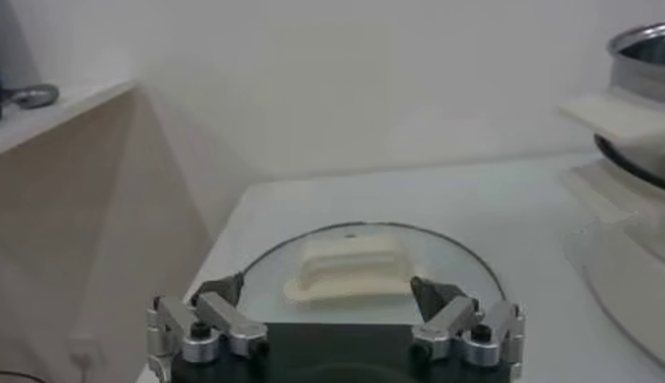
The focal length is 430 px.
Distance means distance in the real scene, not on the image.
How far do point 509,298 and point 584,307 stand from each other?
0.058 meters

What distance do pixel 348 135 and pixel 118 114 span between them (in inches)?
15.05

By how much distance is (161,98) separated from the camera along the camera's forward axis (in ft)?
2.192

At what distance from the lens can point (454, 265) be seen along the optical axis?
44.6cm

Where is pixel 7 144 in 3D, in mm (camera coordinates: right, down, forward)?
(-344, -50, 429)

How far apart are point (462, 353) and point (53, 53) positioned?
0.754 m

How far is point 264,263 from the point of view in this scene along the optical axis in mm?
489

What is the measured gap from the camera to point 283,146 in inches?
26.91

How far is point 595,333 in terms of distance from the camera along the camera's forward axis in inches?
13.64

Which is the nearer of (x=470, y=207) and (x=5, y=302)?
(x=470, y=207)

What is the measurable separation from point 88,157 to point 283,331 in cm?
70.2

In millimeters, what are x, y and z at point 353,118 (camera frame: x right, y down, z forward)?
(31, -112, 655)

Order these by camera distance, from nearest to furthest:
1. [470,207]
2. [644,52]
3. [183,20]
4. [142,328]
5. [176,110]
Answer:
[644,52] → [470,207] → [183,20] → [176,110] → [142,328]

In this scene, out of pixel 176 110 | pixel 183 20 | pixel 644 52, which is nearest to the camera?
pixel 644 52

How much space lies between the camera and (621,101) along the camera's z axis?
0.275 metres

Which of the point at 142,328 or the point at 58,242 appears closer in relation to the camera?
the point at 58,242

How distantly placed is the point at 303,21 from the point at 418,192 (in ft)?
0.955

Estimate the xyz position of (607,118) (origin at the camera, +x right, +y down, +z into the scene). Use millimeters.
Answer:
(165, -44, 263)

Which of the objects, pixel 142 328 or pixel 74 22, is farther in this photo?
pixel 142 328

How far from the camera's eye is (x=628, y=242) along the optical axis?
31.4cm

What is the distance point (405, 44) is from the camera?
1.984 feet

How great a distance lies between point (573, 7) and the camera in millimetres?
568

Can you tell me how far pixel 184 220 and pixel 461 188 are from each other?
479mm
